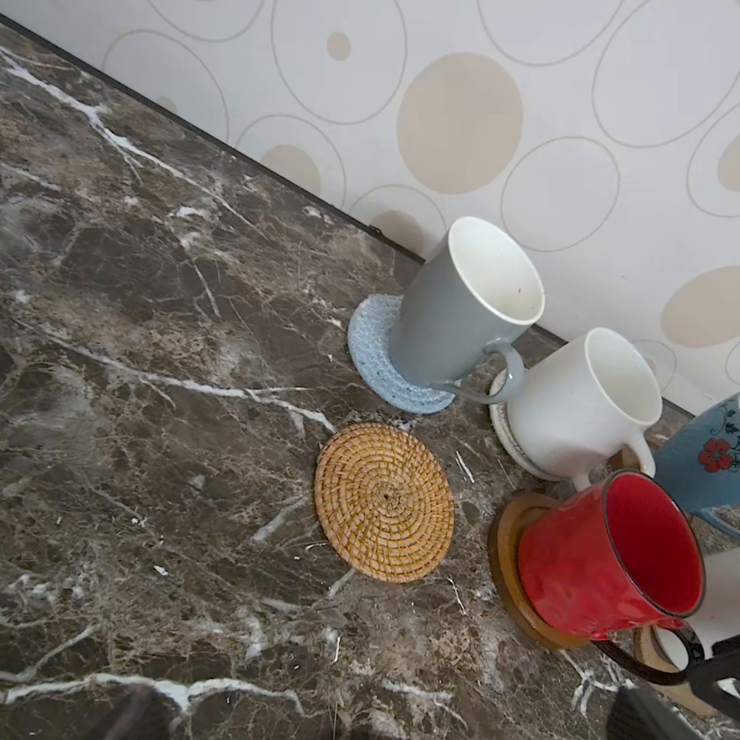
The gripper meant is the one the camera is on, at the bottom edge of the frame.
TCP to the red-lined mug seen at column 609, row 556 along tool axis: 0.17m
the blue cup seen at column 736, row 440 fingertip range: 0.42m
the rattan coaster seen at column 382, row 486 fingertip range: 0.24m
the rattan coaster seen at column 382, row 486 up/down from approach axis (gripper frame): down by 0.09m
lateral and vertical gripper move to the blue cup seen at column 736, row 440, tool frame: right by 0.29m / down by 0.09m
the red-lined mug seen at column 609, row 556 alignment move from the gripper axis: right by 0.13m / down by 0.10m
